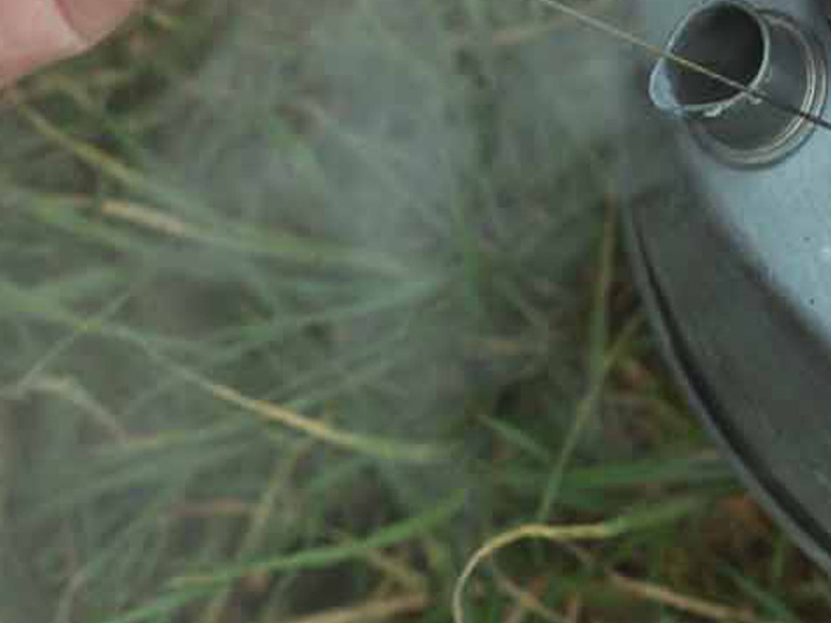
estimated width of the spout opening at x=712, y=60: 0.015 meters
